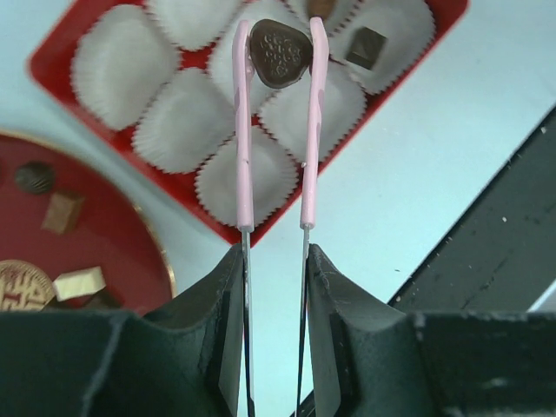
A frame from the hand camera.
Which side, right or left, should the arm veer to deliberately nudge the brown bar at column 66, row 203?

Left

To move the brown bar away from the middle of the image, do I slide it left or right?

Left

